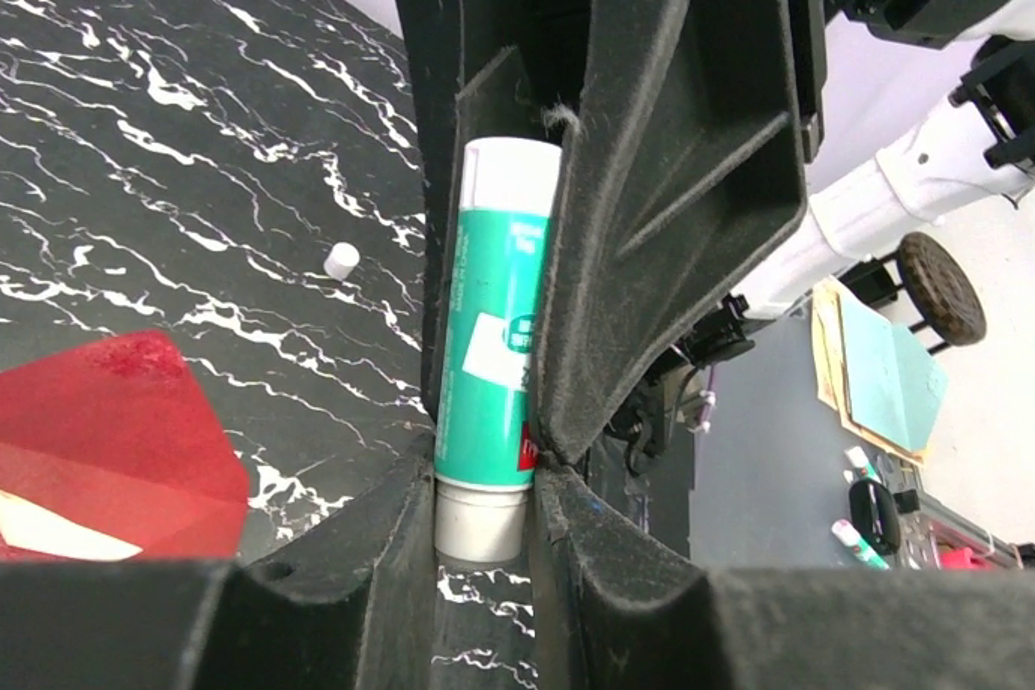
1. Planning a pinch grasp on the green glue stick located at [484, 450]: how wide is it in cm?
1.5
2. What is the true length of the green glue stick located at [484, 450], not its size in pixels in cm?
7.4
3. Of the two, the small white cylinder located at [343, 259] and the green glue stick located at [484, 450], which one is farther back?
small white cylinder
